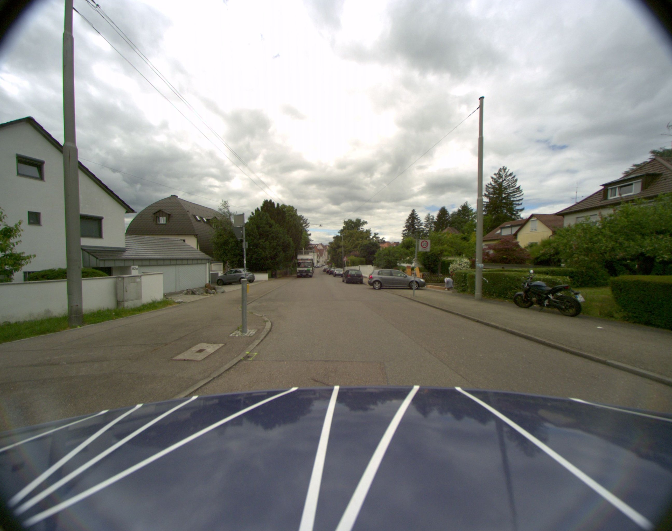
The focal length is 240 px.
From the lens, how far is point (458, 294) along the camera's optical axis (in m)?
14.1

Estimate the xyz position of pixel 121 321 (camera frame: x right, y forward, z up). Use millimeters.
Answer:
(-6356, 6957, -1575)

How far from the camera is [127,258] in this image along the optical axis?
48.5ft

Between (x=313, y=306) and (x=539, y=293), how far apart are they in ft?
25.7

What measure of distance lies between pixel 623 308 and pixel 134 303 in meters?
14.8

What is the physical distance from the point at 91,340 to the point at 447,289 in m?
19.8

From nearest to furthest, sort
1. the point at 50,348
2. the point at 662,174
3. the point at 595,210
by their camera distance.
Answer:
the point at 50,348 < the point at 662,174 < the point at 595,210

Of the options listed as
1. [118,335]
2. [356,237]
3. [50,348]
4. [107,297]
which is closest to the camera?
[50,348]

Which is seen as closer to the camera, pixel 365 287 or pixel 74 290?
pixel 74 290

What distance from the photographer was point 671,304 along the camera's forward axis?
5303 millimetres

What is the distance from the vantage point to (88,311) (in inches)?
289

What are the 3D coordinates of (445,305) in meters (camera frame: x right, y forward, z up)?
(4.59, 10.01, -1.60)

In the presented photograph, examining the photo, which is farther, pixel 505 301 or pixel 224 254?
pixel 224 254

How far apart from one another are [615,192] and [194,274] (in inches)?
1558

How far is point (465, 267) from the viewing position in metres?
20.0

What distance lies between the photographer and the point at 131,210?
15390 millimetres

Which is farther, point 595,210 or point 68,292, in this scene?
point 595,210

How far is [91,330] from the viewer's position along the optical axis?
19.6 ft

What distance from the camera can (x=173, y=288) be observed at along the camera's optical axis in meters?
18.0

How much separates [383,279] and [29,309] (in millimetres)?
15849

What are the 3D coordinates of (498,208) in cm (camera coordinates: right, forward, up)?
(4519, 6607, 1677)

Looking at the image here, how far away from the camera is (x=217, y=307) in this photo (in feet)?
31.0

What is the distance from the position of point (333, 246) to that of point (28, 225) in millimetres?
53242
